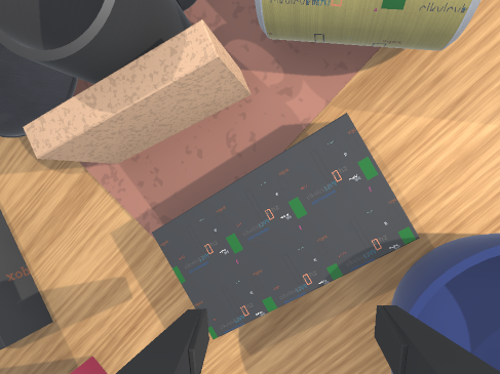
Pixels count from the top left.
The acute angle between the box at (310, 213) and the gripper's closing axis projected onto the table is 29°.
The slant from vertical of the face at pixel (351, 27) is 16°.
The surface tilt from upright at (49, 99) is 90°.
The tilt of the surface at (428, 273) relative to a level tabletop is 84°.
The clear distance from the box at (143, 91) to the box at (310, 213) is 5.2cm.
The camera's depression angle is 76°.
